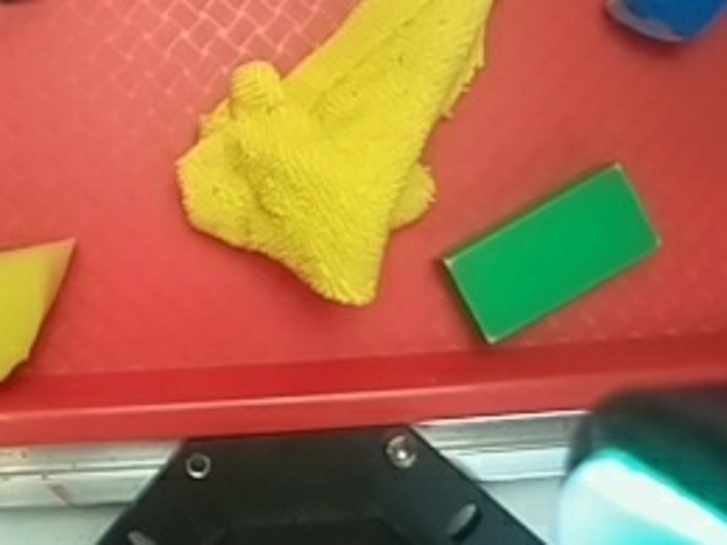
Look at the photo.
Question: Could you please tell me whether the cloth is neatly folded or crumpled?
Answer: Crumpled

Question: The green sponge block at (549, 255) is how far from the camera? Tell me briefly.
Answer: The depth is 11.1 in.

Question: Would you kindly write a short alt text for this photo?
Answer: A yellow cloth and a green block lie on a red tray, with part of a black gripper in view below.

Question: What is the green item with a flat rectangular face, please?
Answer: A rectangular block

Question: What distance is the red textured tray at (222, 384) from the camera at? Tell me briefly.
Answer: 10.8 in.

